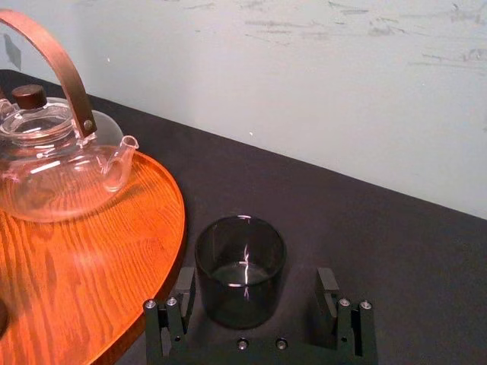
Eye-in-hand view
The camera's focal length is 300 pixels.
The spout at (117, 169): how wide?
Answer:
22 millimetres.
